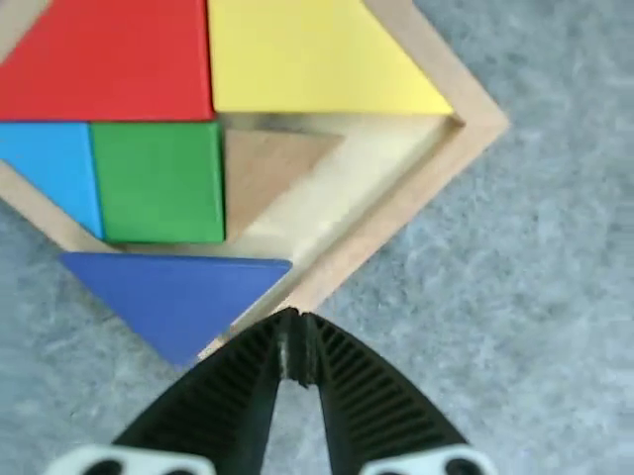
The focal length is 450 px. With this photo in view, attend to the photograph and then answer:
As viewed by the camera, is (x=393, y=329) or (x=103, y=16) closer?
(x=103, y=16)

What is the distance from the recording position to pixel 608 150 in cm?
14.3

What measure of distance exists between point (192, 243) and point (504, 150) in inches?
4.04

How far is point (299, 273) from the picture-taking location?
145mm

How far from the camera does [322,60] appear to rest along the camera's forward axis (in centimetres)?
12.2

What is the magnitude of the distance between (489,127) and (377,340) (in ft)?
0.257

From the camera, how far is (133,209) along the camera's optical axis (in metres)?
0.129

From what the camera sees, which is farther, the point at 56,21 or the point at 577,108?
the point at 577,108

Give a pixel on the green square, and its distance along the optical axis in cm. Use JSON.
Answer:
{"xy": [158, 178], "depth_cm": 12.7}

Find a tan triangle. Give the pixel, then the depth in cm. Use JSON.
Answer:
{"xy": [263, 168], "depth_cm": 12.9}

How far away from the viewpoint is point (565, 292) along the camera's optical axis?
0.154 meters

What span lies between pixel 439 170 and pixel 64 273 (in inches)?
4.79

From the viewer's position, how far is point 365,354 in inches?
4.15

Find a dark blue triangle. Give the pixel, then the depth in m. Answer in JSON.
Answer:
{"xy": [178, 292], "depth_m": 0.137}

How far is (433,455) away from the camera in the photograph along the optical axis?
76 mm

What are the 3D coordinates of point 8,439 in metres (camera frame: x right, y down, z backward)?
(-0.113, 0.071, -0.156)

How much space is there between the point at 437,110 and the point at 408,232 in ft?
0.130

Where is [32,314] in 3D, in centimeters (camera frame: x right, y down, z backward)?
(-9.6, 2.5, -14.6)

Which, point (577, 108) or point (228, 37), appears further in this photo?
point (577, 108)

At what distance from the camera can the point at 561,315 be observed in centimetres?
15.6
